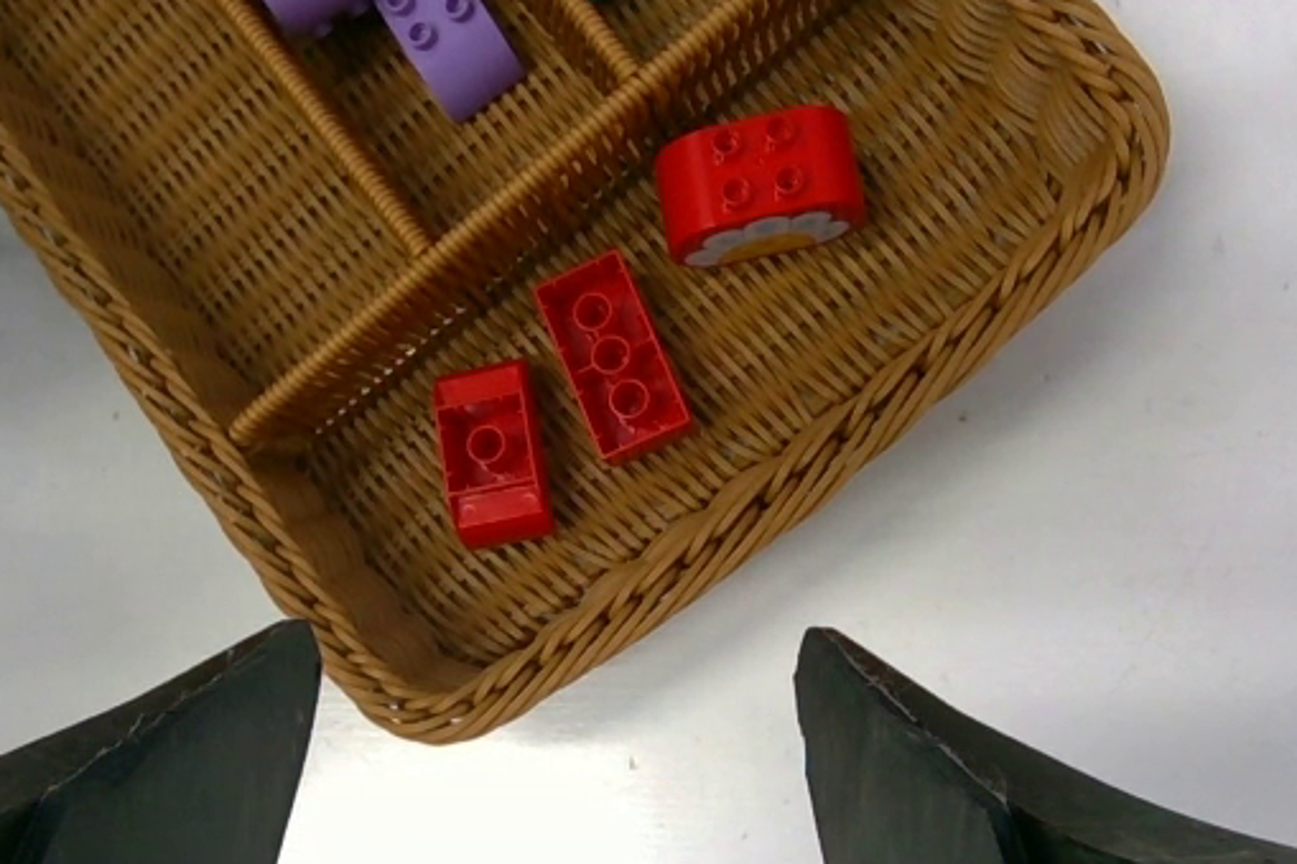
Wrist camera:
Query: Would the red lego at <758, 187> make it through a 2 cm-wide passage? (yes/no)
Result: no
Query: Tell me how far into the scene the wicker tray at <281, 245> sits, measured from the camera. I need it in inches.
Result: 15 in
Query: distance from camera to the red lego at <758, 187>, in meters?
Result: 0.31 m
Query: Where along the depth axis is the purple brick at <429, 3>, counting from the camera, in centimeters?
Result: 35 cm
